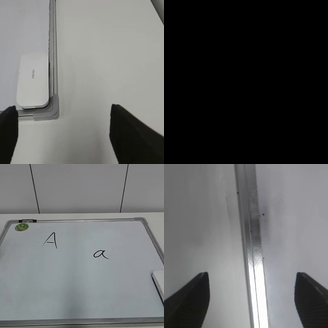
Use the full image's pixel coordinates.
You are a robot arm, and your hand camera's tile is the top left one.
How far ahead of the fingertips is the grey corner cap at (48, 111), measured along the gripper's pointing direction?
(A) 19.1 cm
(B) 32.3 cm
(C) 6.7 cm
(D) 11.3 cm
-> A
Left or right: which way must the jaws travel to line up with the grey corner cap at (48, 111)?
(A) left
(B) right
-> A
